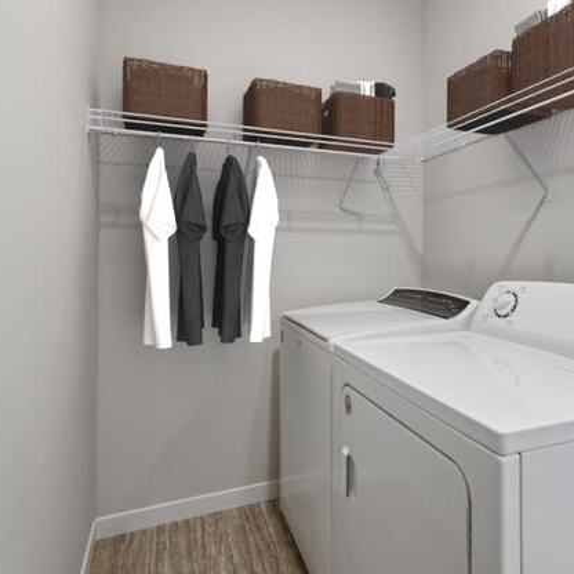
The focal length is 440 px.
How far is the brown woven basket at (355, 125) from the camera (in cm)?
204.9
